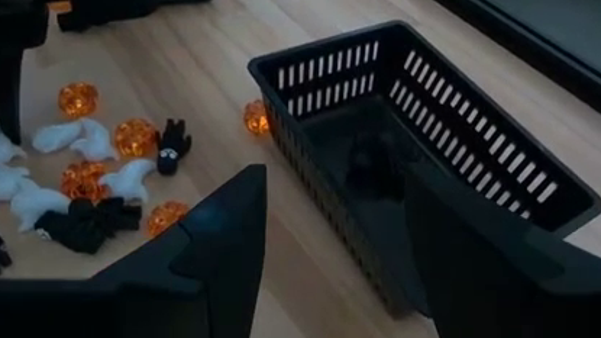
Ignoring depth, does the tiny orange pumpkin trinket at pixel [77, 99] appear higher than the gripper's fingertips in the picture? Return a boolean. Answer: True.
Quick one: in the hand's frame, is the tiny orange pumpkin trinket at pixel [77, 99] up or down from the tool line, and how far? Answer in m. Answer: Move the gripper 0.047 meters down.
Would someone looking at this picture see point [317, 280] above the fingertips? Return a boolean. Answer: False.
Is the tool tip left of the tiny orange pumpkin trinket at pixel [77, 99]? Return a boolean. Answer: False
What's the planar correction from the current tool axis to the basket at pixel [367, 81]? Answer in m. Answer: It's 0.038 meters right and 0.044 meters down in the gripper's frame.
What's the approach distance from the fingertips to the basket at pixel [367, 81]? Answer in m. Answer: I'd say 0.204 meters.
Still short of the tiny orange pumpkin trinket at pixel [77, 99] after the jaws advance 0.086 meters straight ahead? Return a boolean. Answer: True
